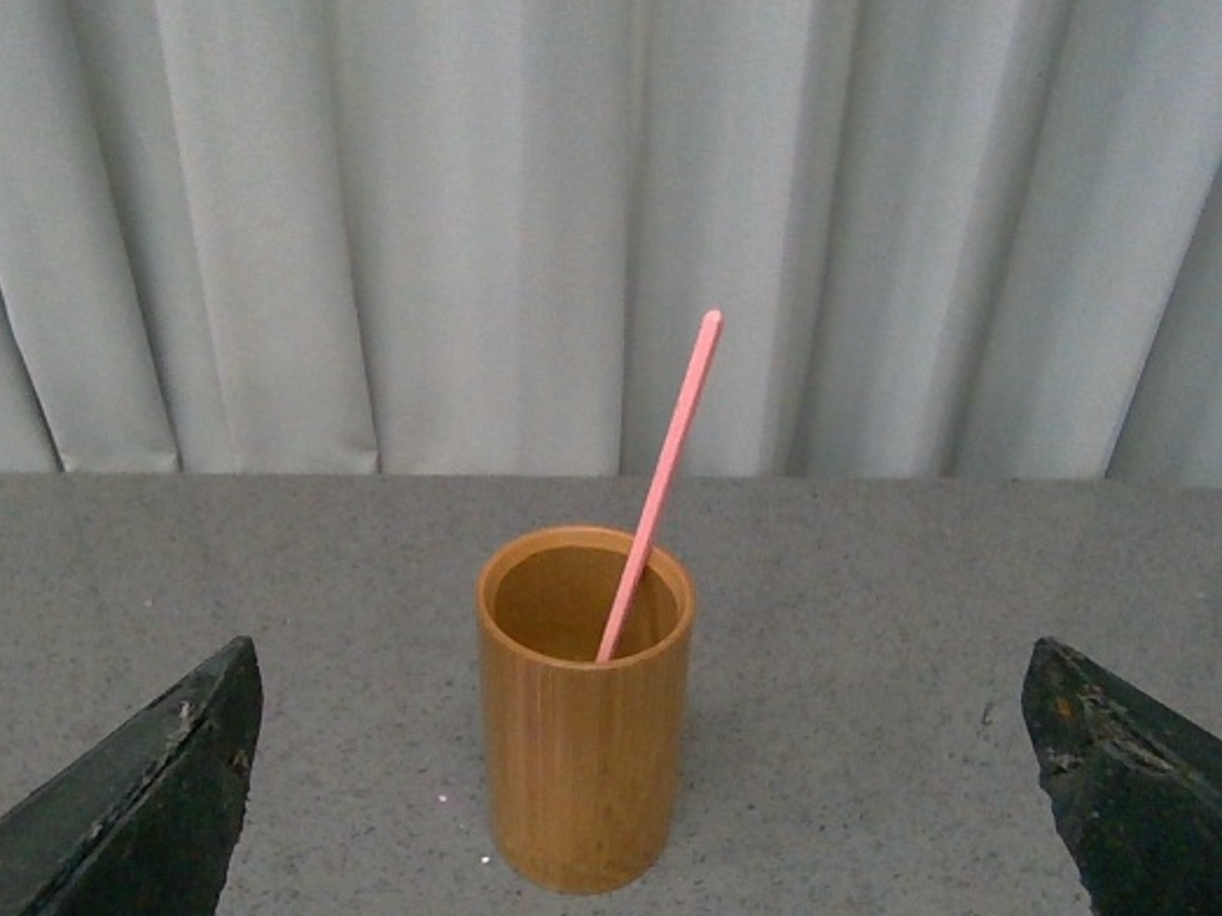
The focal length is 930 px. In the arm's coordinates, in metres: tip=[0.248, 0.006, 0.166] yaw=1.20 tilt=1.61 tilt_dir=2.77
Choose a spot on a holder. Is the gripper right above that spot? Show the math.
Holder: pixel (587, 748)
Spot straight below the gripper: below the picture
Gap right in the picture ≈ 0.002 m
Gap up in the picture ≈ 0.169 m
Picture right, in the arm's axes = (cos(yaw), sin(yaw)) = (cos(1.20), sin(1.20)) = (0.362, 0.932)
Picture up, in the arm's axes = (-sin(yaw), cos(yaw)) = (-0.932, 0.362)
Move = gap right × picture right + gap up × picture up = 0.002 × (0.362, 0.932) + 0.169 × (-0.932, 0.362) = (-0.157, 0.063) m
Target = tip + move = (0.248, 0.006) + (-0.157, 0.063) = (0.091, 0.069) m
Length of the move = √((-0.157)² + 0.063²) = 0.169 m
Lined up (within 0.02 m)? 0.169 ≥ 0.02, so no
